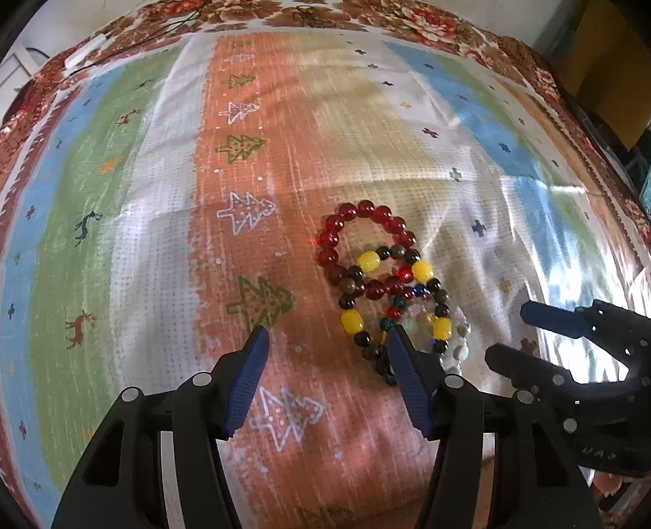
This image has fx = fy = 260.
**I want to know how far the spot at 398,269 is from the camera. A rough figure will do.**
The camera is 17 cm from the spot at 398,269.

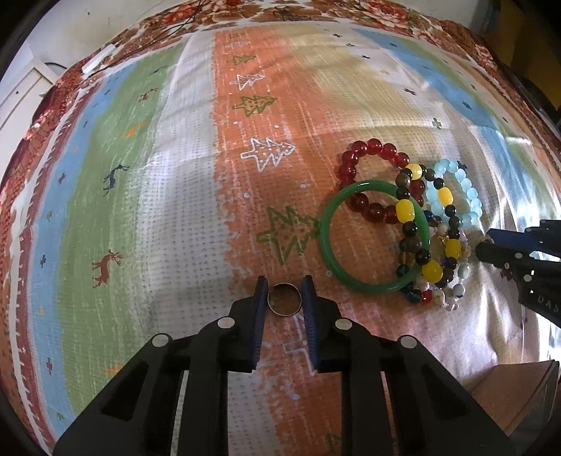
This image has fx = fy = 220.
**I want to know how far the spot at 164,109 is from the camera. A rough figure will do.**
The camera is 19 cm from the spot at 164,109.

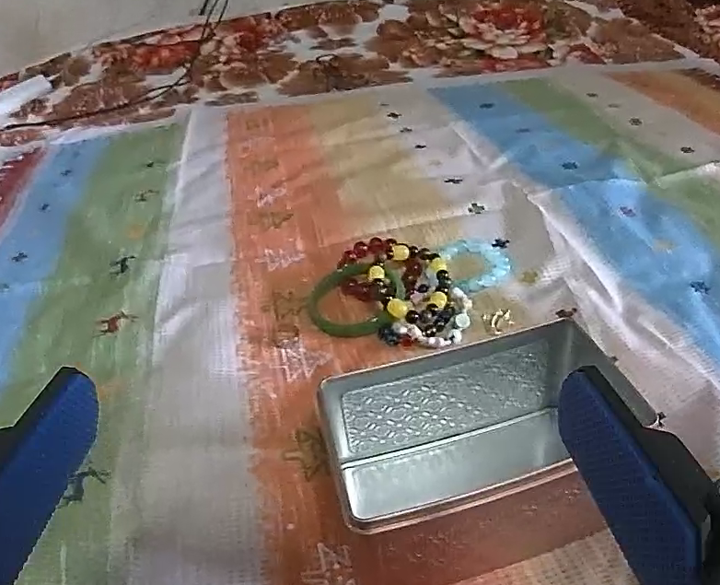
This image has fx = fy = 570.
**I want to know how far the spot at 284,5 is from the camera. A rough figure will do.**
The camera is 107 cm from the spot at 284,5.

